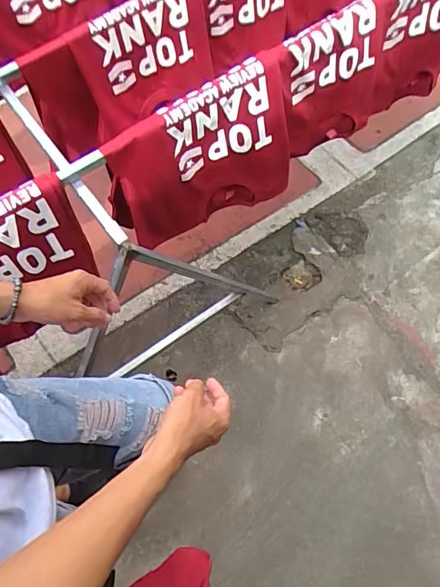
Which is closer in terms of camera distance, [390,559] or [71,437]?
[71,437]

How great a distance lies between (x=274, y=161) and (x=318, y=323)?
56.7 centimetres

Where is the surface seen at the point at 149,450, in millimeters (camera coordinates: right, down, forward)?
(-69, 154, 439)

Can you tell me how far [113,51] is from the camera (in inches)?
38.79

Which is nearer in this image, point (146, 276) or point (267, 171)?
point (267, 171)

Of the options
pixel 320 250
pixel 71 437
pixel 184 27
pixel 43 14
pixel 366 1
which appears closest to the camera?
pixel 71 437

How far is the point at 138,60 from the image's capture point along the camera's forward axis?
1036mm

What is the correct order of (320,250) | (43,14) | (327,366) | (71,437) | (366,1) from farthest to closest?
(320,250) → (327,366) → (43,14) → (366,1) → (71,437)

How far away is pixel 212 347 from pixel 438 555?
32.47 inches

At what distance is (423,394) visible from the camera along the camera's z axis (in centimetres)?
134.2

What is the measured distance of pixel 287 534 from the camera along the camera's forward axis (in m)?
1.194

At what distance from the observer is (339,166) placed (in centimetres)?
164.3

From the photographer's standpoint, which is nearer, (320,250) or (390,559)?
(390,559)

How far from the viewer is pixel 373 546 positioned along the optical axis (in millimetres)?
1194

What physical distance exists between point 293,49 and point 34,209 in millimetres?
612

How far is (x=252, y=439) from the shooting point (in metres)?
1.260

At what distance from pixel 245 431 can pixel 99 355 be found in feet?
1.605

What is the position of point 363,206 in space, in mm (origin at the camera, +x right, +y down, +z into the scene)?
(493, -300, 1548)

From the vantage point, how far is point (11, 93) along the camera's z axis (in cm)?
87.6

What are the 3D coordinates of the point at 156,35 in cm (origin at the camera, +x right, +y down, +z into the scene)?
(-14.5, -58.8, 102.6)

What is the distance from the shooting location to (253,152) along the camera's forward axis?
1.000 m

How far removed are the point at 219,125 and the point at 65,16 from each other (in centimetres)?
60.3

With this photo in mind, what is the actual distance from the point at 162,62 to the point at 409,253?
38.55 inches
